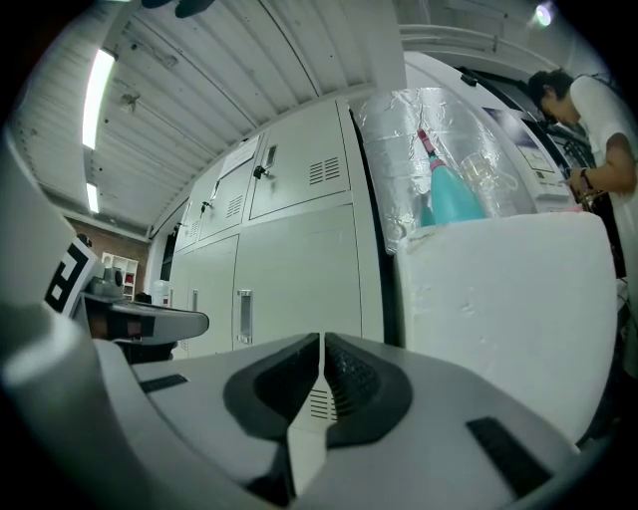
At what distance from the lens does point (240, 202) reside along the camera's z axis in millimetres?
396

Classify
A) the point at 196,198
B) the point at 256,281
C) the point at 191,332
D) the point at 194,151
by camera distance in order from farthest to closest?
1. the point at 194,151
2. the point at 196,198
3. the point at 256,281
4. the point at 191,332

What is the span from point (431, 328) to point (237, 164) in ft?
2.275

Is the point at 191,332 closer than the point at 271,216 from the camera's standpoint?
Yes

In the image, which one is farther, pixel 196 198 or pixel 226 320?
pixel 196 198

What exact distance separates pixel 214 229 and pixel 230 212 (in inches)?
3.41

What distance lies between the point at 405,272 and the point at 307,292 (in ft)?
0.512

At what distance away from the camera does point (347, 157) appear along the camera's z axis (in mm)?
283

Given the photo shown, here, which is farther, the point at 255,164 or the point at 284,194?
the point at 255,164

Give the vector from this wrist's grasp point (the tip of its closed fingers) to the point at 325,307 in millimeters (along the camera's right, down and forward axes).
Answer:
(14, 28, 124)

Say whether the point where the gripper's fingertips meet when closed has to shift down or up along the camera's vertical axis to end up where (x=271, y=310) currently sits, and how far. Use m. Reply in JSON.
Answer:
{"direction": "down", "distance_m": 0.050}

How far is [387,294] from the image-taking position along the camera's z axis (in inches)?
8.73

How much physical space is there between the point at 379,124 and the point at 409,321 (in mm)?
546

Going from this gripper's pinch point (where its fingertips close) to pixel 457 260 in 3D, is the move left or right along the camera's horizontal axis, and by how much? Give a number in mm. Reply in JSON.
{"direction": "right", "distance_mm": 148}

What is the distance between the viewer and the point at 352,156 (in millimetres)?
279

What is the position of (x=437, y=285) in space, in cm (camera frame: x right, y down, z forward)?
(11.8, 3.0, 13.1)

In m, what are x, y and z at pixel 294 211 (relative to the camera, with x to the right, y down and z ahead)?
(-0.054, -0.091, 0.302)

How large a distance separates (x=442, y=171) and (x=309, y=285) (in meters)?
0.302

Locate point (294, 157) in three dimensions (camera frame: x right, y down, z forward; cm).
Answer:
(-6.9, -25.6, 35.1)

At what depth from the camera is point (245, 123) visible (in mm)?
1188

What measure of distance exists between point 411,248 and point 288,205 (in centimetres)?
25.4

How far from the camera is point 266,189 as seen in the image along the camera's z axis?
0.360 metres

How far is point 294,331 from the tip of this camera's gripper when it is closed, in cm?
16.0

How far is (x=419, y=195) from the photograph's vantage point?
282mm

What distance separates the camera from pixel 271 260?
0.969 feet

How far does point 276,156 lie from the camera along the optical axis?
0.384 metres

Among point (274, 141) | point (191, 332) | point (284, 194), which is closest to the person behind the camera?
point (191, 332)
